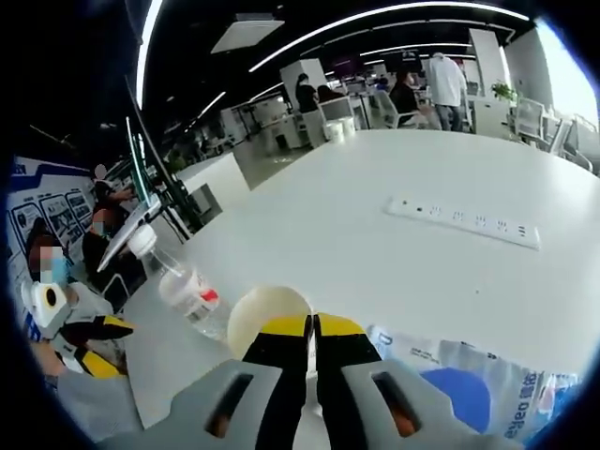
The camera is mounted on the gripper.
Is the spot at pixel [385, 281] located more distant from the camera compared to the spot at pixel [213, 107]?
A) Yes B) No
B
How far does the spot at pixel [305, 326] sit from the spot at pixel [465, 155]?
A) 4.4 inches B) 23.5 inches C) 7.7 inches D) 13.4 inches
B
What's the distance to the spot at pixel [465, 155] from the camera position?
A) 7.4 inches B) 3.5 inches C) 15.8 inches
C
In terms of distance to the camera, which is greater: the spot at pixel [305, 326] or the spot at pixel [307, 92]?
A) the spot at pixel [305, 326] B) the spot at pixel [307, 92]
B
